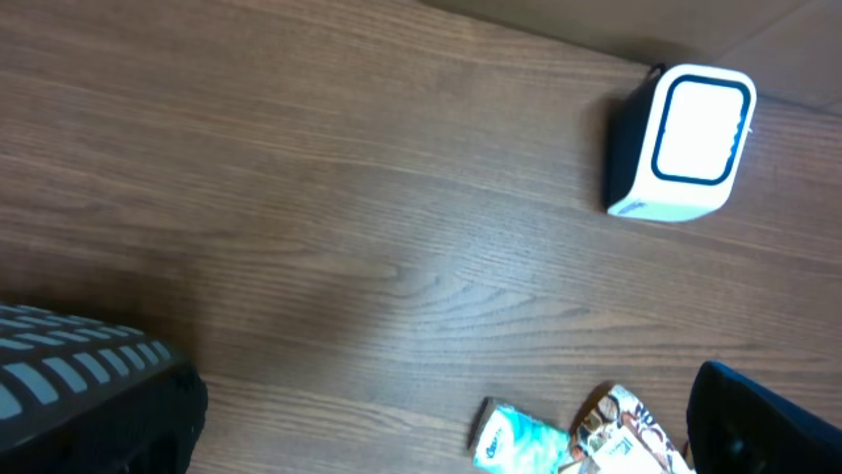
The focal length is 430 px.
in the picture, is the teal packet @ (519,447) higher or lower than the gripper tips In the picture, the teal packet @ (519,447) appears lower than the gripper tips.
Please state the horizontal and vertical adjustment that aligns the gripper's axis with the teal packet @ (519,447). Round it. The sideways and vertical offset from the gripper's axis to the teal packet @ (519,447) is 8 centimeters to the right and 25 centimeters down.
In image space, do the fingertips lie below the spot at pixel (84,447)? No.
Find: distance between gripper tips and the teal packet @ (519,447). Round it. The distance separating the teal packet @ (519,447) from the fingertips is 31 centimeters.
